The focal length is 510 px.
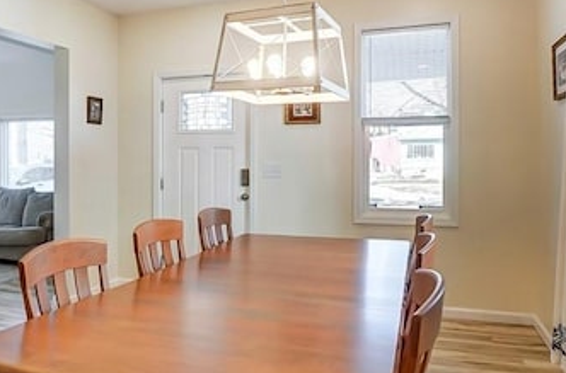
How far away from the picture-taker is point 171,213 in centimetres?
479

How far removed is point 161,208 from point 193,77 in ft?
4.19

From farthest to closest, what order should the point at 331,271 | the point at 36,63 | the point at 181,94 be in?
the point at 36,63
the point at 181,94
the point at 331,271

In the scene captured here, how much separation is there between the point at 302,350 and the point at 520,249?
315cm

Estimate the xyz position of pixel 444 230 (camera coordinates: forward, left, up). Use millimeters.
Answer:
(4132, -1213, -328)

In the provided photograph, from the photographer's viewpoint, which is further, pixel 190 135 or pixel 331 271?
pixel 190 135

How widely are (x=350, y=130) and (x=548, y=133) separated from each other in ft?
4.50

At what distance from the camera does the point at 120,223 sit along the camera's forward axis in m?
4.91

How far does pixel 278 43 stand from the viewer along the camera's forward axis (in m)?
2.30

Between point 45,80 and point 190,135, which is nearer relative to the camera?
point 190,135

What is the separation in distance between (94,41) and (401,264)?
352cm

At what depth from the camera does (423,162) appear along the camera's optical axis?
4174 millimetres

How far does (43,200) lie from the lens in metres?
6.00

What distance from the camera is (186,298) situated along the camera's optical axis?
1.74m

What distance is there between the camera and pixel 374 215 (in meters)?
4.23

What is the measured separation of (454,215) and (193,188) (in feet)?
7.32

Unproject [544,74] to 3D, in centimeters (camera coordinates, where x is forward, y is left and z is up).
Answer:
(367, -177, 78)

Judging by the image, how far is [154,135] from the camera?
15.6 feet

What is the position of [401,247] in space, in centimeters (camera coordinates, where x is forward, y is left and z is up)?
(278, -60, -31)

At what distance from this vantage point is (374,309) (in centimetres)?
170

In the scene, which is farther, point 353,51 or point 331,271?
point 353,51

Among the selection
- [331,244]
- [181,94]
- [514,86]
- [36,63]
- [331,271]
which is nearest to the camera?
[331,271]

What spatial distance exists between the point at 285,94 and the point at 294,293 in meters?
0.90
